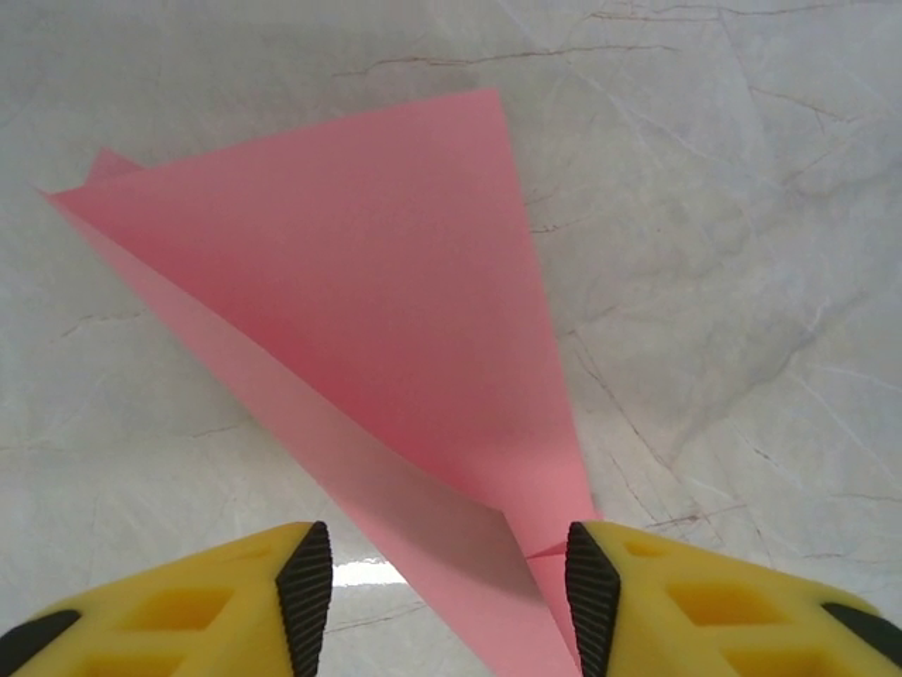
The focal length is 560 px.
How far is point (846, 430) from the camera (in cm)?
14.0
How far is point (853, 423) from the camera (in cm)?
14.0
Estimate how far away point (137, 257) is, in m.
0.110
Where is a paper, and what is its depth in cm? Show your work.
Position in the image: (346, 268)
Edge pixels: (294, 453), (528, 233)
Apparent span = √((528 - 294)² + (453 - 233)²) = 321 px
Actual span ≈ 7.0 cm
Distance = focal length × actual span / apparent span = 560 × 7.0 / 321 = 12.2 cm
